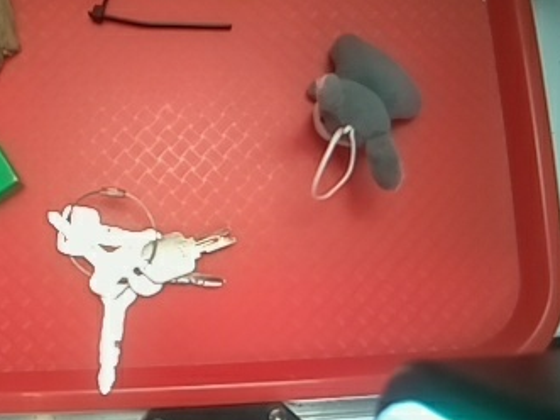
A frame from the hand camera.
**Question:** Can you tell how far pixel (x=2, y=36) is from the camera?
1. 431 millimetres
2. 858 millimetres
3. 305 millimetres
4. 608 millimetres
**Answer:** 3

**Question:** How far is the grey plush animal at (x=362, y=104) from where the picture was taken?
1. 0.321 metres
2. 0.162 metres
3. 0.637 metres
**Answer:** 1

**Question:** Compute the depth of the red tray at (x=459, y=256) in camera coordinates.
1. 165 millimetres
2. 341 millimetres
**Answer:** 2

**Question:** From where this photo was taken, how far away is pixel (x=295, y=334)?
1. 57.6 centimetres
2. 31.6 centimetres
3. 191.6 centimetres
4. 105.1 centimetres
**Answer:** 2

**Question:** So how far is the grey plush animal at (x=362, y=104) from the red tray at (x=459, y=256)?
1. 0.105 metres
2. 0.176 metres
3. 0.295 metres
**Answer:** 1

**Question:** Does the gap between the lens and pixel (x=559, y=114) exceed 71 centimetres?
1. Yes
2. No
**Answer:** 2

